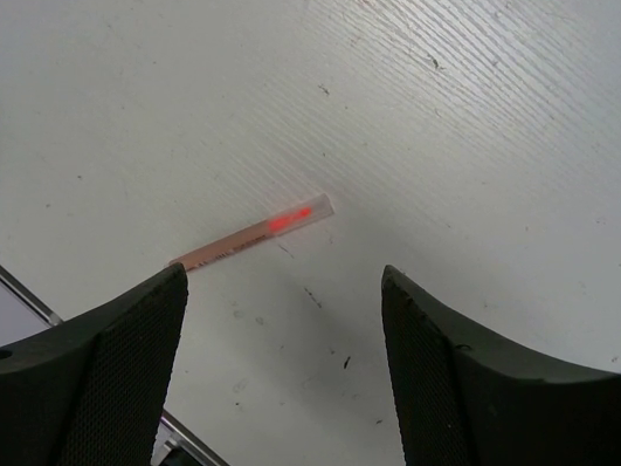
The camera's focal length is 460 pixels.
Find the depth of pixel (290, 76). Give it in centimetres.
That's 26.4 cm.
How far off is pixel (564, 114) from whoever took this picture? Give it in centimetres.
About 23.8 cm.
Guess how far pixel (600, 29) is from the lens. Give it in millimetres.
Depth: 227 mm.
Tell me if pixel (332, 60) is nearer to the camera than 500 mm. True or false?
True
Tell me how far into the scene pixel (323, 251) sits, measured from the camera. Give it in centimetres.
28.2 cm from the camera.
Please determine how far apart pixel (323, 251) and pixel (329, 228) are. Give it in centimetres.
They're about 1.5 cm apart.
